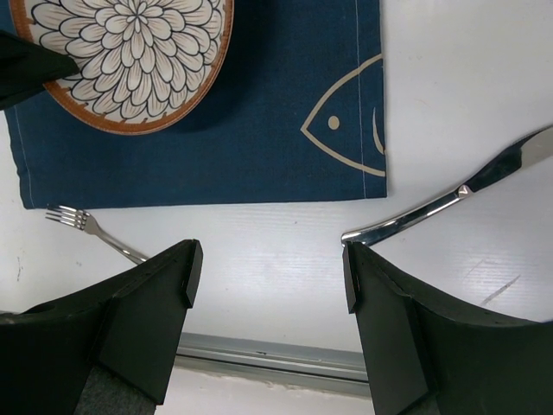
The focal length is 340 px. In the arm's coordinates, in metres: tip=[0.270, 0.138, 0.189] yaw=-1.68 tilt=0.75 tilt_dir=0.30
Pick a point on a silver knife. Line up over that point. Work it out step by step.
Silver knife: pixel (532, 149)
Going straight down, the gripper lands at: (344, 191)
Gap right in the picture ≈ 0.140 m
Gap up in the picture ≈ 0.041 m
Picture right, in the arm's axes = (cos(yaw), sin(yaw)) = (cos(-1.68), sin(-1.68)) = (-0.109, -0.994)
Picture up, in the arm's axes = (-sin(yaw), cos(yaw)) = (0.994, -0.109)
Move = gap right × picture right + gap up × picture up = 0.140 × (-0.109, -0.994) + 0.041 × (0.994, -0.109) = (0.025, -0.144) m
Goal = tip + move = (0.270, 0.138) + (0.025, -0.144) = (0.295, -0.006) m
Length of the move = √(0.025² + (-0.144)²) = 0.146 m
Lined up before the move (within 0.02 m)? 0.146 ≥ 0.02, so no
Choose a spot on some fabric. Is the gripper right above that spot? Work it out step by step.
Fabric: pixel (287, 127)
Going straight down, the gripper lands at: (344, 191)
Gap right in the picture ≈ -0.054 m
Gap up in the picture ≈ 0.056 m
Picture right, in the arm's axes = (cos(yaw), sin(yaw)) = (cos(-1.68), sin(-1.68)) = (-0.109, -0.994)
Picture up, in the arm's axes = (-sin(yaw), cos(yaw)) = (0.994, -0.109)
Move = gap right × picture right + gap up × picture up = -0.054 × (-0.109, -0.994) + 0.056 × (0.994, -0.109) = (0.062, 0.048) m
Goal = tip + move = (0.270, 0.138) + (0.062, 0.048) = (0.332, 0.186) m
Length of the move = √(0.062² + 0.048²) = 0.078 m
Lined up (within 0.02 m)? 0.078 ≥ 0.02, so no
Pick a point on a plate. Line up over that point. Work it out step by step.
Plate: pixel (149, 56)
Going straight down, the gripper lands at: (344, 191)
Gap right in the picture ≈ -0.175 m
Gap up in the picture ≈ 0.120 m
Picture right, in the arm's axes = (cos(yaw), sin(yaw)) = (cos(-1.68), sin(-1.68)) = (-0.109, -0.994)
Picture up, in the arm's axes = (-sin(yaw), cos(yaw)) = (0.994, -0.109)
Move = gap right × picture right + gap up × picture up = -0.175 × (-0.109, -0.994) + 0.120 × (0.994, -0.109) = (0.138, 0.161) m
Goal = tip + move = (0.270, 0.138) + (0.138, 0.161) = (0.408, 0.299) m
Length of the move = √(0.138² + 0.161²) = 0.212 m
Lined up before the move (within 0.02 m)? 0.212 ≥ 0.02, so no
